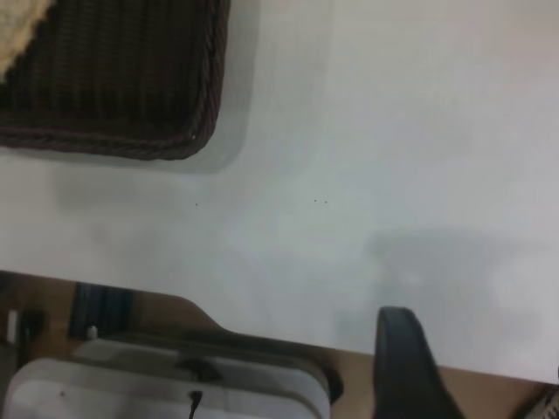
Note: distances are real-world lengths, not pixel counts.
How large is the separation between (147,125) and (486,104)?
296mm

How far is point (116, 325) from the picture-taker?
1466mm

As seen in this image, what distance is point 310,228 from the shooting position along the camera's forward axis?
0.471 metres

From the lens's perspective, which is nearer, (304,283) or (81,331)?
(304,283)

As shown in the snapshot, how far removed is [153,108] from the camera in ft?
1.575

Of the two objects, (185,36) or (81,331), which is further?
(81,331)

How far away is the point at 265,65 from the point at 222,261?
7.16 inches

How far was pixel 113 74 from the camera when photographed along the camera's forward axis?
48.6 cm

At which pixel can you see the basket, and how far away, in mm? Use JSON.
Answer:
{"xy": [123, 78], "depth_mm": 484}

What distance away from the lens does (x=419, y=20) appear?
0.466m

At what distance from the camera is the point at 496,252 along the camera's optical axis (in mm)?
450

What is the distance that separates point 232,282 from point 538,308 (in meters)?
0.259

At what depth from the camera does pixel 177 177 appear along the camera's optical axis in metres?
0.490

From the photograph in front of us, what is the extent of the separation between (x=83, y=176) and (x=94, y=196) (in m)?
0.022

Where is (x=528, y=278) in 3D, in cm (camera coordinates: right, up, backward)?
(21.1, -5.3, -44.6)

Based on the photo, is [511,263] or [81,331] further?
[81,331]

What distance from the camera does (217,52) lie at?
38.9cm

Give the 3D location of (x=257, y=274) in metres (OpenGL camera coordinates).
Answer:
(-0.016, -0.055, -0.476)
